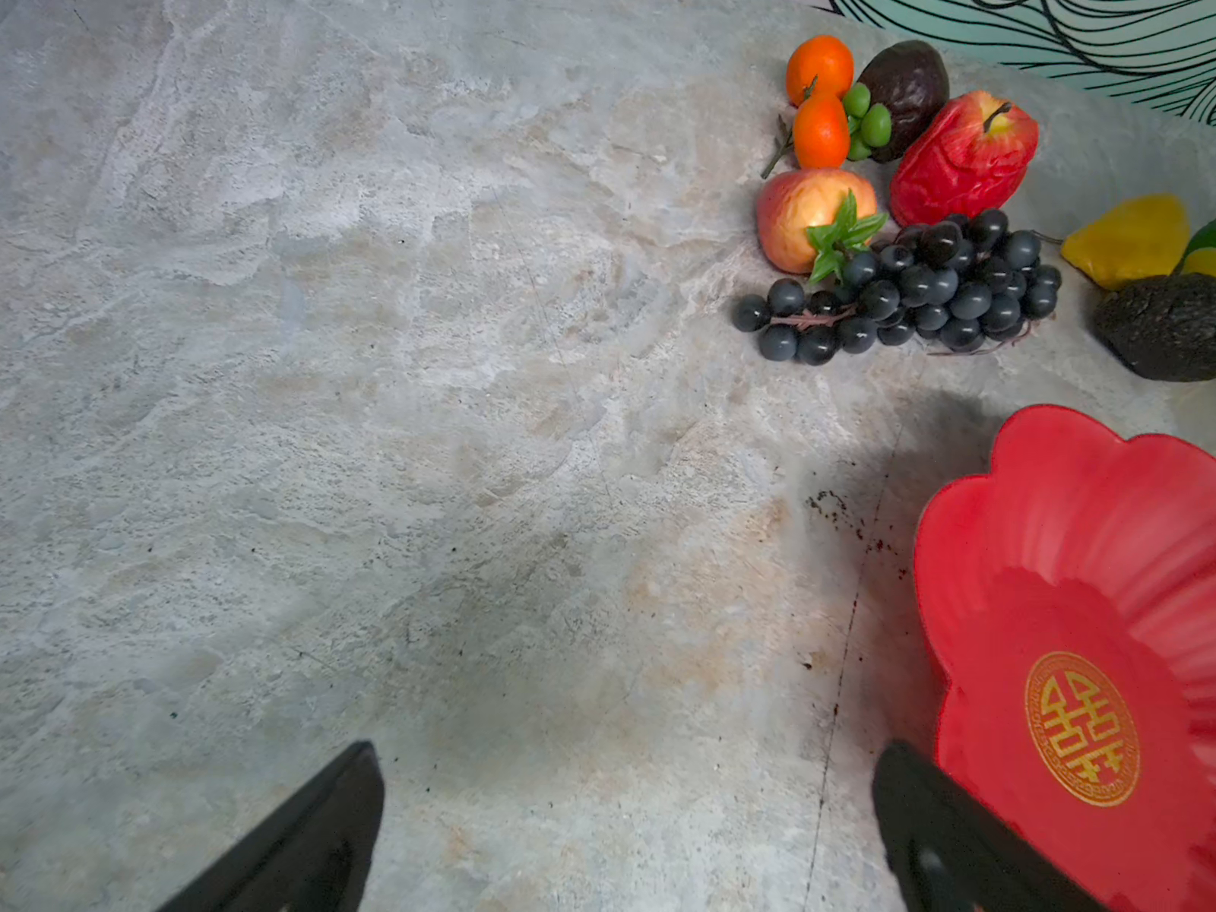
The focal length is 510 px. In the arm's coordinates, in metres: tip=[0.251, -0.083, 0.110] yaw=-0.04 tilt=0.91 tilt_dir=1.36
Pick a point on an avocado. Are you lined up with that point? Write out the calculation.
Avocado: at (1182, 330)
Going straight down, the gripper lands at: (561, 744)
Offset right in the picture: about 0.363 m
Offset up in the picture: about 0.204 m
Picture right, in the arm's axes = (cos(yaw), sin(yaw)) = (cos(-0.04), sin(-0.04)) = (0.999, -0.040)
Picture up, in the arm's axes = (-sin(yaw), cos(yaw)) = (0.040, 0.999)
Move = offset right * picture right + offset up * picture up = 0.363 * (0.999, -0.040) + 0.204 * (0.040, 0.999) = (0.371, 0.189) m
Goal = tip + move = (0.251, -0.083) + (0.371, 0.189) = (0.622, 0.106) m
Length of the move = sqrt(0.371^2 + 0.189^2) = 0.416 m
Lined up (within 0.02 m)? 0.416 >= 0.02, so no
